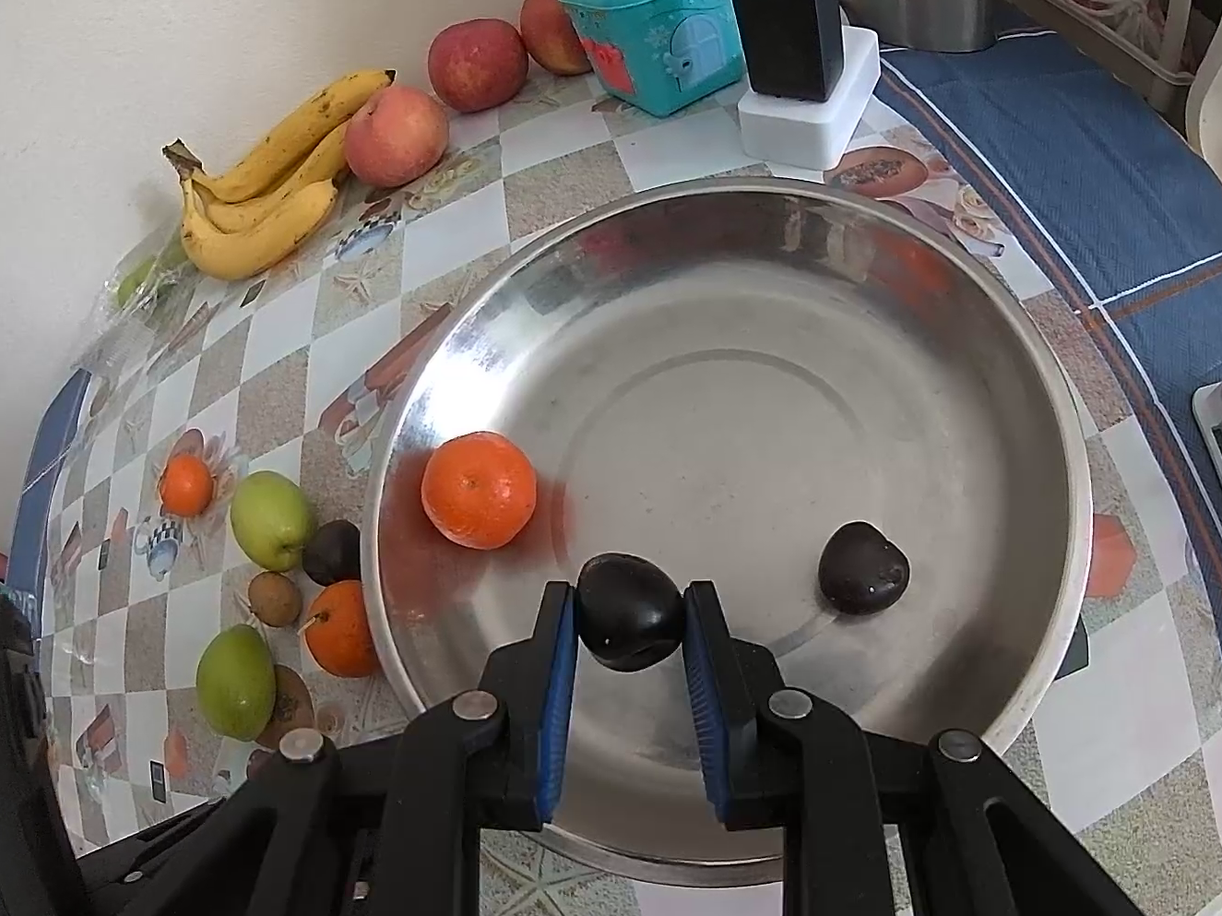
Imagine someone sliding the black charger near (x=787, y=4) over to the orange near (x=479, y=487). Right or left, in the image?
Left.
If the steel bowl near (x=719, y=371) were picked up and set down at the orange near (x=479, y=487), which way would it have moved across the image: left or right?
Left.
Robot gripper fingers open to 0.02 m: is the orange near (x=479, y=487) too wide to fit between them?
Yes.
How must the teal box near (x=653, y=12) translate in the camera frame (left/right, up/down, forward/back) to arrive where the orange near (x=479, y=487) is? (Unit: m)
0.062 m to the left, 0.230 m down and 0.040 m back.
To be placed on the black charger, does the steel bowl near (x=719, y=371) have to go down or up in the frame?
Up.
